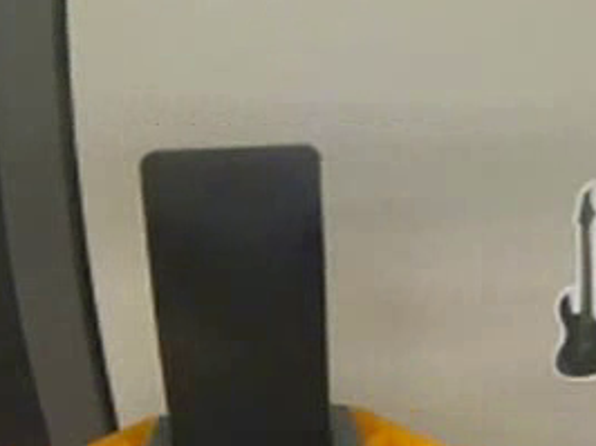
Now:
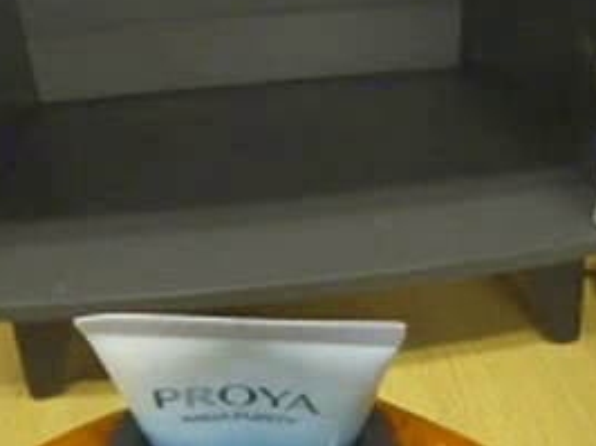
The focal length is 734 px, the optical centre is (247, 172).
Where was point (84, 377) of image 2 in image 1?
out of view
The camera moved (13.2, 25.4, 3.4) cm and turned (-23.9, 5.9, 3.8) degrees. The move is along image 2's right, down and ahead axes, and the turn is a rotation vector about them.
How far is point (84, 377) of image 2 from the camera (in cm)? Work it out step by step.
In image 1: out of view, so can't triangulate
Estimated depth ~ 48.6 cm
